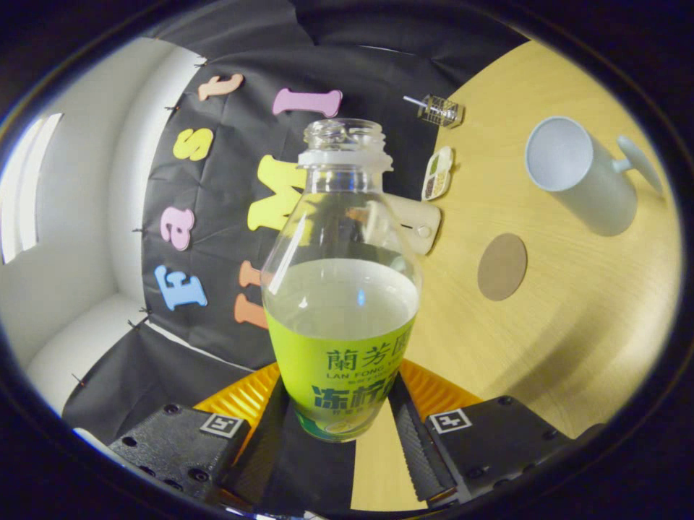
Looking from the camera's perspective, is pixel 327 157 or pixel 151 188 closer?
pixel 327 157

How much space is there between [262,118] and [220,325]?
1096 mm

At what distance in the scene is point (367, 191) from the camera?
0.080 m

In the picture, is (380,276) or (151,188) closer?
(380,276)

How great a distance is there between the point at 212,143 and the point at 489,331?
1.145 metres

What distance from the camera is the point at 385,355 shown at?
79 mm

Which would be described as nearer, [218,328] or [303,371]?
[303,371]

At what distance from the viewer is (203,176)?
792 millimetres

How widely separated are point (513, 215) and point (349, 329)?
35.5 cm

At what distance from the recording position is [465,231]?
455 millimetres

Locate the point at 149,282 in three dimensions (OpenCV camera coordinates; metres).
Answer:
(-1.105, 0.135, 0.942)

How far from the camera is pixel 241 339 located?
38.16 inches

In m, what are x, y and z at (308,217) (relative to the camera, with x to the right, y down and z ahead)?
(-0.013, -0.017, 0.077)

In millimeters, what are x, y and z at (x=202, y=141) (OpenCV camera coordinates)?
(-625, -607, 739)

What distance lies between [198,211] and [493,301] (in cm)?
106.7

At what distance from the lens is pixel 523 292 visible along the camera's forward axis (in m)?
0.235

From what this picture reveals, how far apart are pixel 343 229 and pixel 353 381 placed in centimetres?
6.6

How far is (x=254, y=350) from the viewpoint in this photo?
3.177 feet

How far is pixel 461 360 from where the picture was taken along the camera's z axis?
31.4cm

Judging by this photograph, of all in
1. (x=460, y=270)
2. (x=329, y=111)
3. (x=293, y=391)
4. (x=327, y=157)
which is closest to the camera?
(x=327, y=157)

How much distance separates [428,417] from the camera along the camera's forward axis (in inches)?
2.59

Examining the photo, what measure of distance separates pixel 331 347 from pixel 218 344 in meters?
1.182

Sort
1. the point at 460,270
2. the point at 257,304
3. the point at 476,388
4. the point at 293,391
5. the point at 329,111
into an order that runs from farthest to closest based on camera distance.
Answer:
the point at 257,304, the point at 329,111, the point at 460,270, the point at 476,388, the point at 293,391
